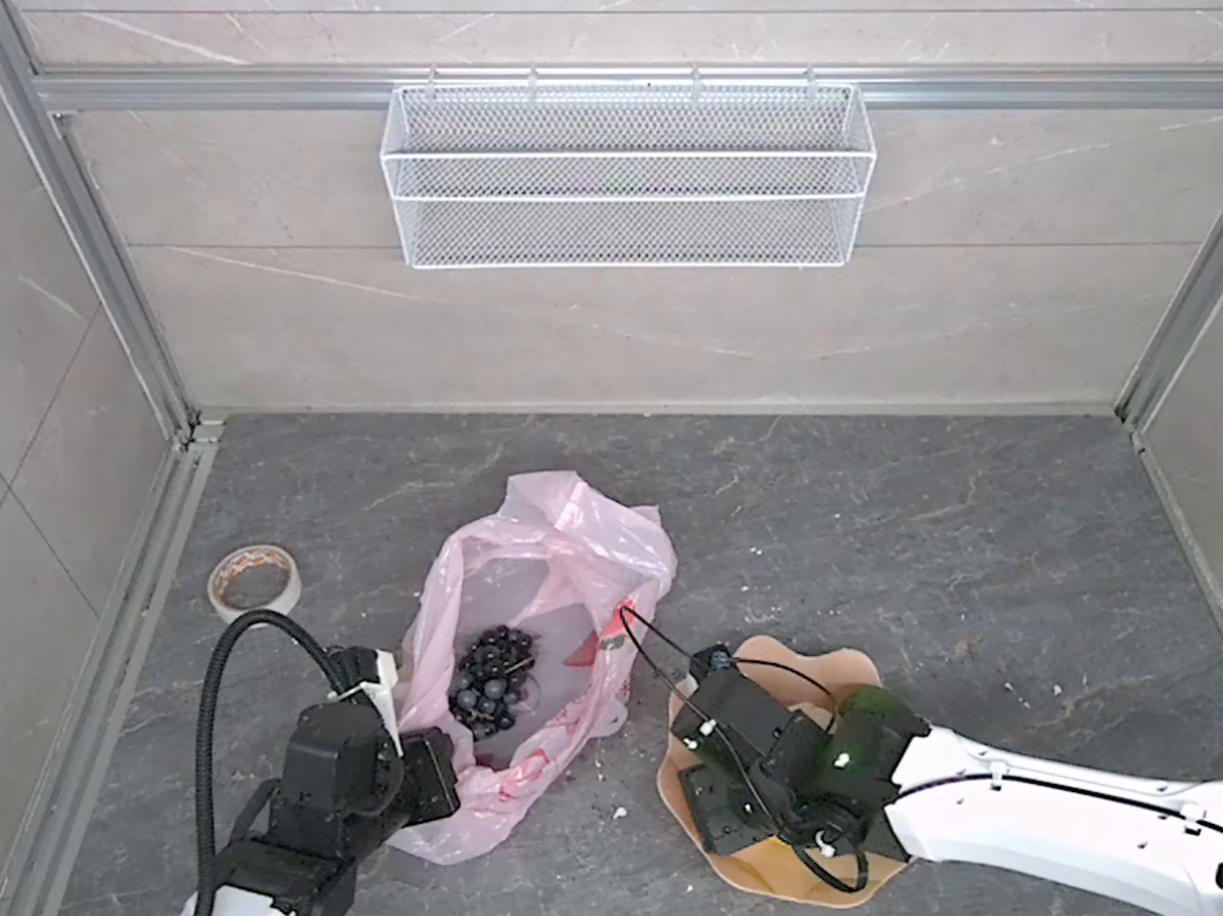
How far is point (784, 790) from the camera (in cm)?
63.4
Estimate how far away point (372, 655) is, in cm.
79.9
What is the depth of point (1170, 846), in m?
0.475
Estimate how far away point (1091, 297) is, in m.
1.139
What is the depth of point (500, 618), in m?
1.043
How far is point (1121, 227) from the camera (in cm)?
106.8
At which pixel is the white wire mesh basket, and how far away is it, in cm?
(478, 187), 95.6 cm
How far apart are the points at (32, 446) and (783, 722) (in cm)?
76.8
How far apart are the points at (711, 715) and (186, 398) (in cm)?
87.7
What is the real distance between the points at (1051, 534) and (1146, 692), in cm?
20.0
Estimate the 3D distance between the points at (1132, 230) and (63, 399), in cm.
113.5
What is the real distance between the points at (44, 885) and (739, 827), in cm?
62.4
